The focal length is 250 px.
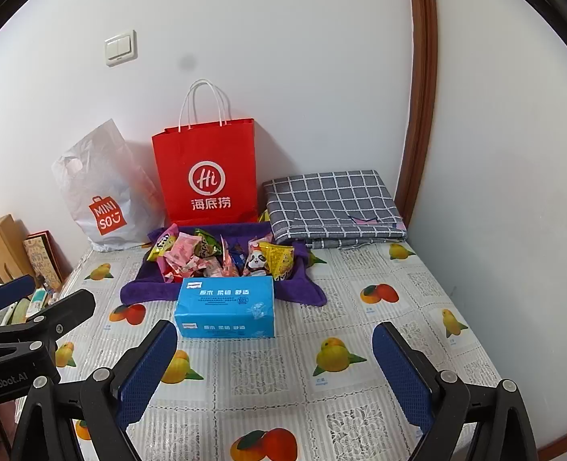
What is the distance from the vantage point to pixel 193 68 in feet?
1.57

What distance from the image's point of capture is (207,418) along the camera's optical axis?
24.4 centimetres

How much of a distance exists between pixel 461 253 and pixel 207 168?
0.67 metres

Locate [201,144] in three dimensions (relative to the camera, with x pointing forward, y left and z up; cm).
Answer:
(49.5, 17.5, 19.0)

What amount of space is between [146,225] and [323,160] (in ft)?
1.68

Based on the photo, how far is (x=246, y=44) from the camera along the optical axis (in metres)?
0.47

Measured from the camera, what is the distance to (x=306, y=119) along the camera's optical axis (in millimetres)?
608

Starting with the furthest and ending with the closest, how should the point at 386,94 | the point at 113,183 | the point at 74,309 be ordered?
the point at 386,94, the point at 113,183, the point at 74,309

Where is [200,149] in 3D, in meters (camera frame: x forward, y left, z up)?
(0.501, 0.179, 0.180)

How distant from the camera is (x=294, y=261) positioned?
1.591 ft

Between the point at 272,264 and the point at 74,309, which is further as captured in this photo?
the point at 272,264

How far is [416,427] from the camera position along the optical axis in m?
0.22

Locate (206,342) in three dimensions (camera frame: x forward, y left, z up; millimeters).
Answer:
(354, 123, -179)

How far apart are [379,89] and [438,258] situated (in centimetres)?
51.4

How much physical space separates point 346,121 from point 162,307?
63.6cm

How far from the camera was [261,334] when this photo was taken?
0.36m

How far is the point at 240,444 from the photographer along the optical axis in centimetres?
21.7

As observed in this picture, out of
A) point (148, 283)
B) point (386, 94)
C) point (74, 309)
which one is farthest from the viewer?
point (386, 94)

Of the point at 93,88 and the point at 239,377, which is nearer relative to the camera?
the point at 239,377

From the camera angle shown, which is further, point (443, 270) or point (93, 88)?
point (443, 270)

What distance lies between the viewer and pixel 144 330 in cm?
36.2

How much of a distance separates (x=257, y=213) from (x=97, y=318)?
444 mm

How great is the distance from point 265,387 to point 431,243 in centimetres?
63.4
